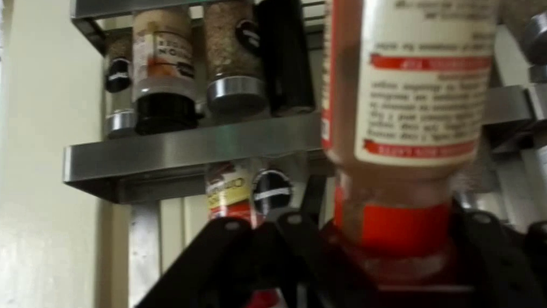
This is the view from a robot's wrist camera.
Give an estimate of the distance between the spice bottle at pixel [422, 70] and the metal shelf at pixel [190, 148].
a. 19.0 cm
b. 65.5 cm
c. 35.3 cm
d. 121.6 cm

a

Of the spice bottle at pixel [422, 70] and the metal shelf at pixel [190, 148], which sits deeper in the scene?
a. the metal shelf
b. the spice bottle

a

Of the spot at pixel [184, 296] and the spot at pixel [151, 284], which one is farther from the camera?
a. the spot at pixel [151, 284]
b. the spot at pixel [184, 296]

a

